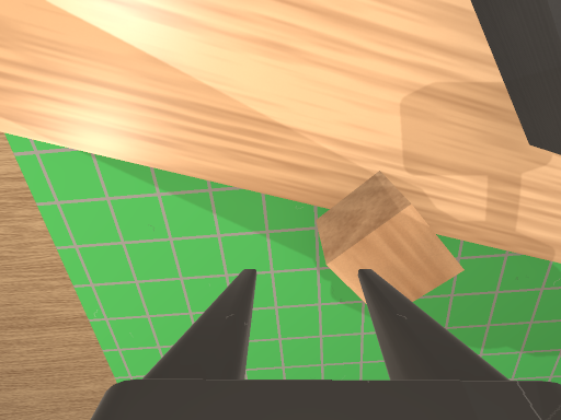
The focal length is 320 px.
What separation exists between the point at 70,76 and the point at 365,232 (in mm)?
166

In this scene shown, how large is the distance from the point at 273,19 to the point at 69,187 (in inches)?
5.85

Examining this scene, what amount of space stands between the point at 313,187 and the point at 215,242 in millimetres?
72

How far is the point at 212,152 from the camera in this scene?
0.18 metres

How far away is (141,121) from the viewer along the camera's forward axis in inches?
6.64

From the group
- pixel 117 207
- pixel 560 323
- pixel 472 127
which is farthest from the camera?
pixel 560 323

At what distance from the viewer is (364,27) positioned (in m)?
0.15

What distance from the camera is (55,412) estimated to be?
1.51m

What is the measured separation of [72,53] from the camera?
0.507 feet

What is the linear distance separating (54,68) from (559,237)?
30.6 cm

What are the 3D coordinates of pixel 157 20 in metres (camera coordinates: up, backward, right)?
(0.090, -0.149, -0.058)

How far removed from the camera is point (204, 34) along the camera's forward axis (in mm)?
152

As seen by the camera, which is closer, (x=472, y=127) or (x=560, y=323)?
(x=472, y=127)

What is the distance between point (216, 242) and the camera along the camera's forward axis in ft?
0.67

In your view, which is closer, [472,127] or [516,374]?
[472,127]

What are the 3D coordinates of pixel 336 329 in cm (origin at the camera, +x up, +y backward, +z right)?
(-8.9, -23.5, 4.2)

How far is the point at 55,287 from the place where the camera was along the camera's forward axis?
119.2cm

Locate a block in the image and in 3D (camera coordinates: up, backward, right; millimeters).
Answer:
(384, 241), at (-14, -146, 48)
